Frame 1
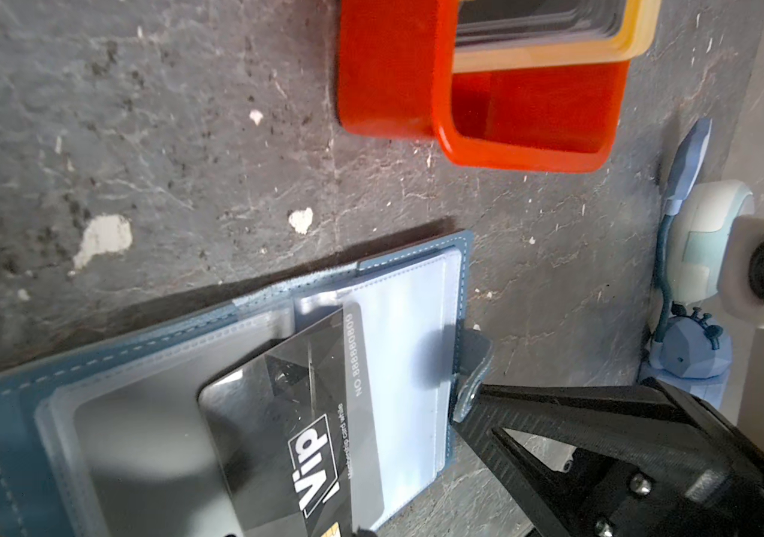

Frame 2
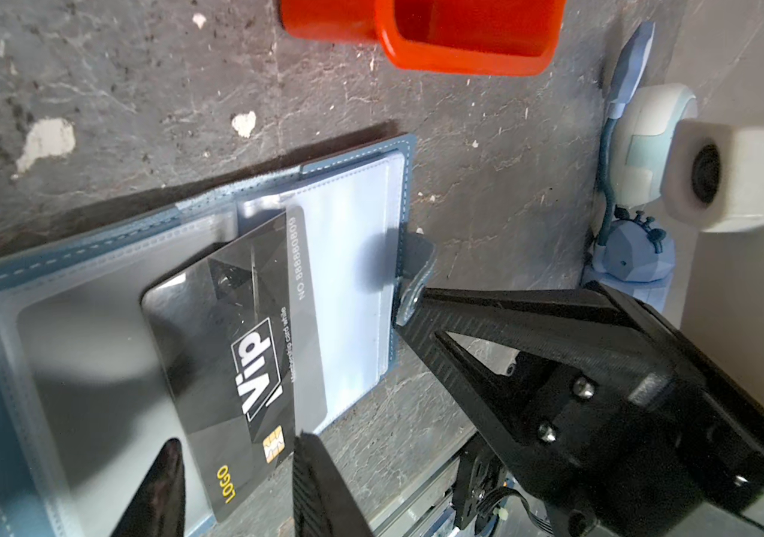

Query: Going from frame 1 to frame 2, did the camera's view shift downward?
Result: yes
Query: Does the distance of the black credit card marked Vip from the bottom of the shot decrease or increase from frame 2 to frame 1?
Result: decrease
